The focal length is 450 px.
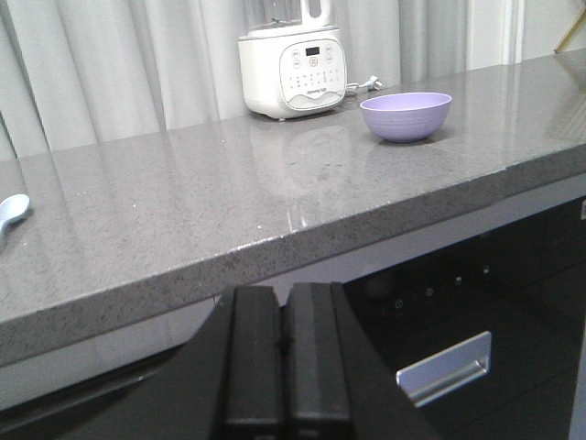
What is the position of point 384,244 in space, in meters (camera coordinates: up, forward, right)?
(-0.050, 0.525, 0.118)

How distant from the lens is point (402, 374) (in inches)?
23.80

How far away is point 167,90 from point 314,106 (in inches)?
12.89

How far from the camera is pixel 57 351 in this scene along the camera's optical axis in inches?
15.88

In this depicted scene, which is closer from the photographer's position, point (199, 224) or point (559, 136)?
point (199, 224)

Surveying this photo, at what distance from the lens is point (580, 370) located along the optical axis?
0.78 metres

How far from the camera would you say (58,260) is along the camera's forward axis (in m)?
0.46

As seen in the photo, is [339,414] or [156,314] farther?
[156,314]

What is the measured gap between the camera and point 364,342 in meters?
0.09

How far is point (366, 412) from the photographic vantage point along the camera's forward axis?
0.238 ft

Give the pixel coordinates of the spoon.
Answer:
(11,211)

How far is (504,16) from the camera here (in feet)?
4.21

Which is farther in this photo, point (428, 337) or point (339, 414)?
point (428, 337)

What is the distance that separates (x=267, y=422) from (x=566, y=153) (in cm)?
64.5

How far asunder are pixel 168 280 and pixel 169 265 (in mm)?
14

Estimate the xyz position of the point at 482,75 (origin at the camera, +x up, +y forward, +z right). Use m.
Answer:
(0.327, 1.192, 0.522)

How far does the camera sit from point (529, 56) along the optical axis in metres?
1.38

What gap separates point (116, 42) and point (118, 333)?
0.70m
